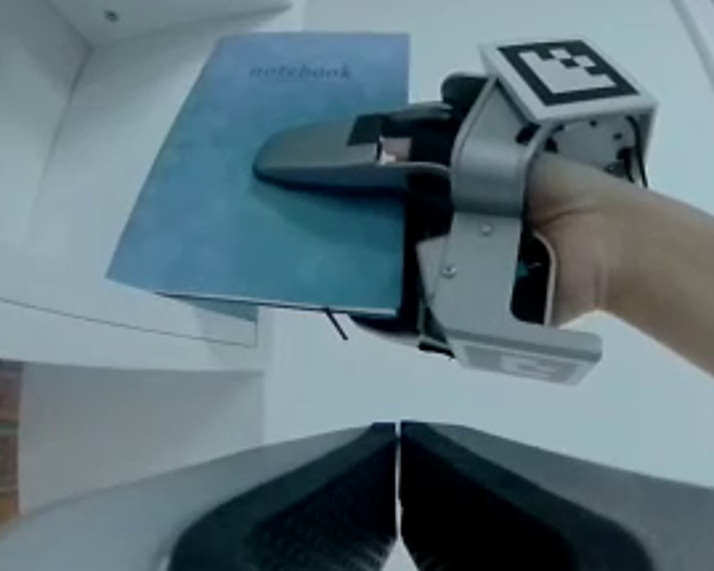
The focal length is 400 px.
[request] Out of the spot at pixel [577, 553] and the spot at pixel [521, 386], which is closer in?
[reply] In the comparison between the spot at pixel [577, 553] and the spot at pixel [521, 386], the closer to the camera is the spot at pixel [577, 553].
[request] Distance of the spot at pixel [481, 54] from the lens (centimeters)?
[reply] The distance from the camera to the spot at pixel [481, 54] is 16.3cm.
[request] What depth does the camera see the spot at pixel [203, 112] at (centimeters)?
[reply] The camera sees the spot at pixel [203, 112] at a depth of 23.7cm.
